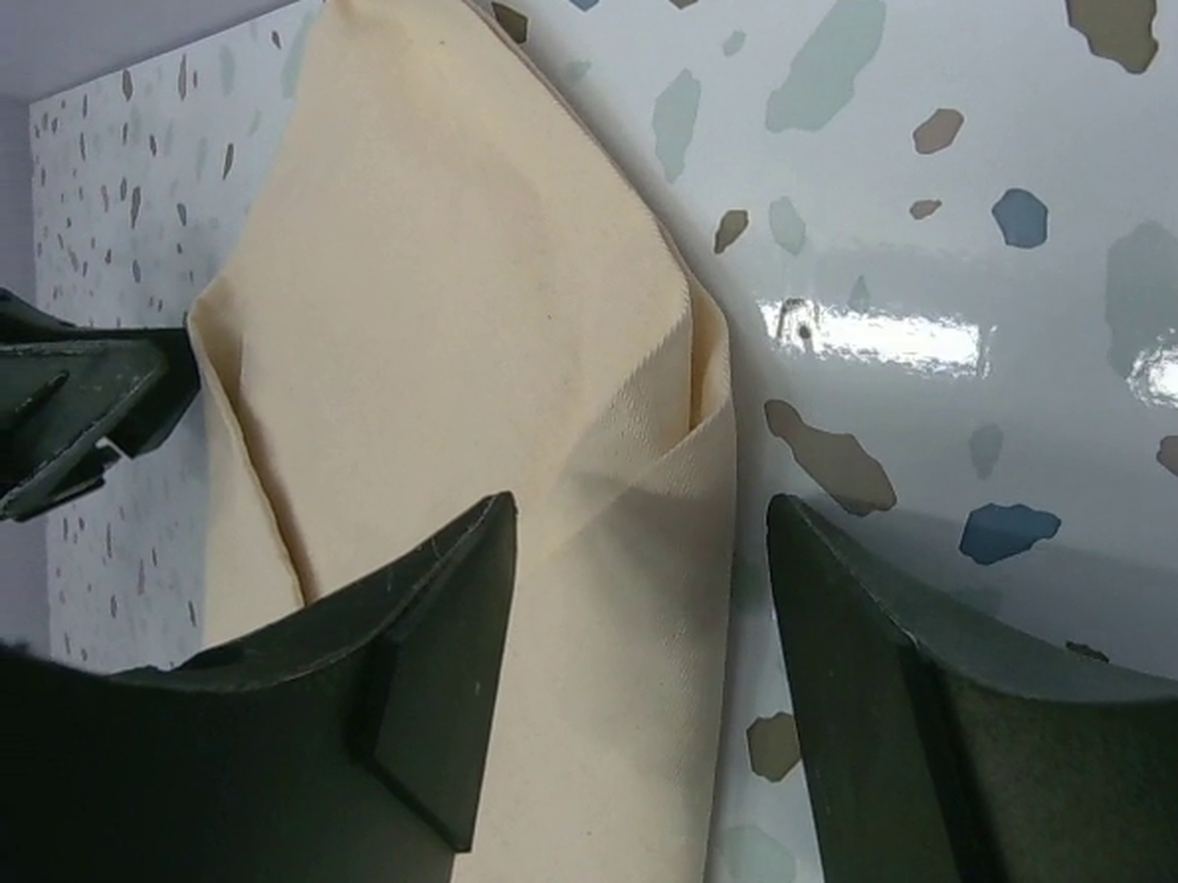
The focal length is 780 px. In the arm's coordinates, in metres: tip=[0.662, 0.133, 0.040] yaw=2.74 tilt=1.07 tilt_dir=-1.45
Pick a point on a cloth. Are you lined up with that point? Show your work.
Cloth: pixel (450, 313)
Going straight down, the gripper lands at: (656, 511)
Gap right in the image ≈ -0.087 m
Gap up in the image ≈ 0.047 m
Image right, in the arm's axes = (cos(yaw), sin(yaw)) = (cos(2.74), sin(2.74)) = (-0.920, 0.391)
Image up, in the arm's axes = (-sin(yaw), cos(yaw)) = (-0.391, -0.920)
Move = gap right × image right + gap up × image up = -0.087 × (-0.920, 0.391) + 0.047 × (-0.391, -0.920) = (0.062, -0.077) m
Target = tip + move = (0.662, 0.133) + (0.062, -0.077) = (0.724, 0.056) m
Distance to move = √(0.062² + (-0.077)²) = 0.099 m
Lined up (within 0.02 m)? 0.099 ≥ 0.02, so no
